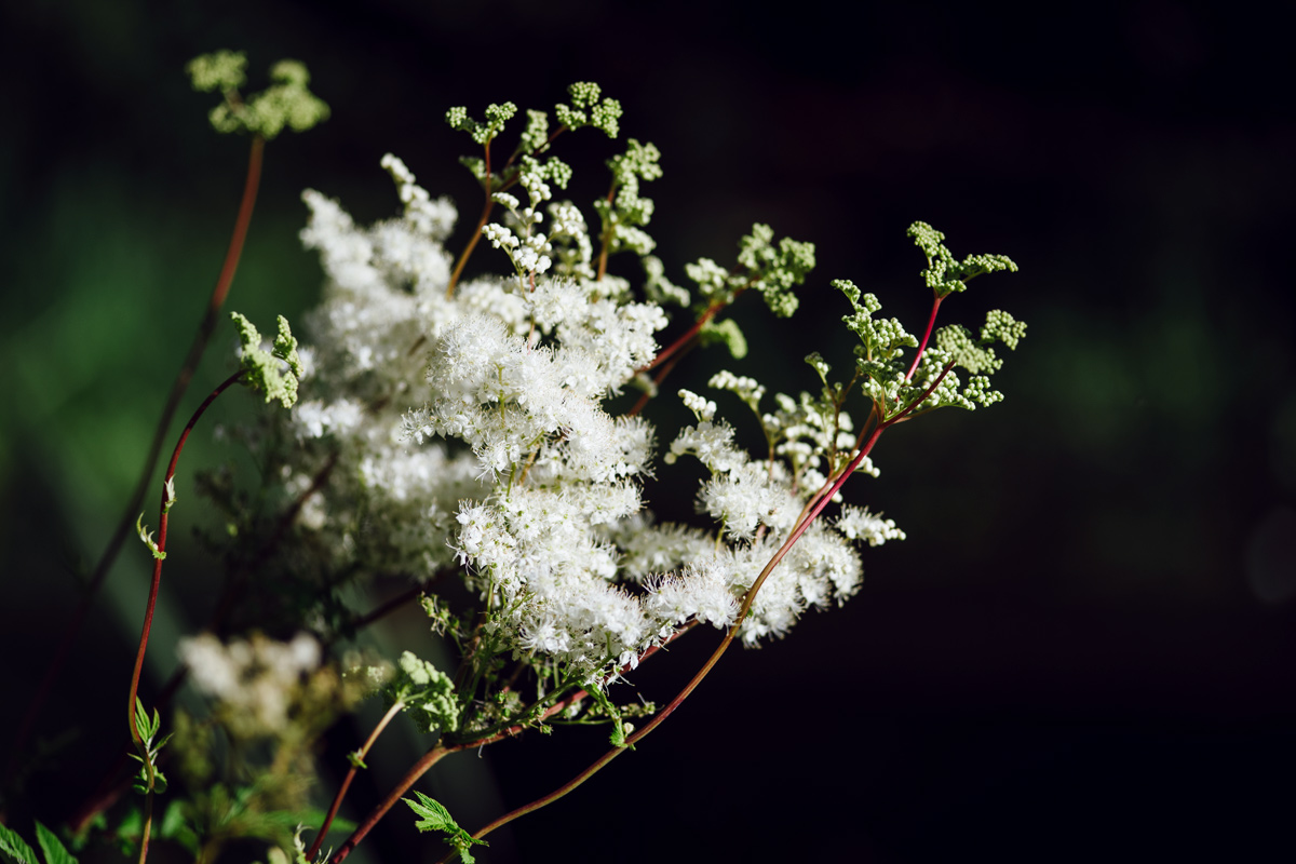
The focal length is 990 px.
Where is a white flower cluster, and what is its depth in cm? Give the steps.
Location: (529, 446)
Edge pixels: (306, 244), (793, 617)
Size in the image = √((793 - 306)² + (617 - 244)²) = 613 px
True size ≈ 9.3 cm
Depth = focal length × true size / size in the image = 990 × 9.3 / 613 = 15.0 cm
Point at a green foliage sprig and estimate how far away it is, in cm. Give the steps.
Location: (260, 104)
Edge pixels: (186, 69), (326, 117)
Size in the image = √((326 - 186)² + (117 - 69)²) = 148 px
True size ≈ 3.0 cm
Depth = focal length × true size / size in the image = 990 × 3.0 / 148 = 20.1 cm
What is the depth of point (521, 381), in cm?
14.0
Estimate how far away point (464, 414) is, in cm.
14.4
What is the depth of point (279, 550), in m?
0.184
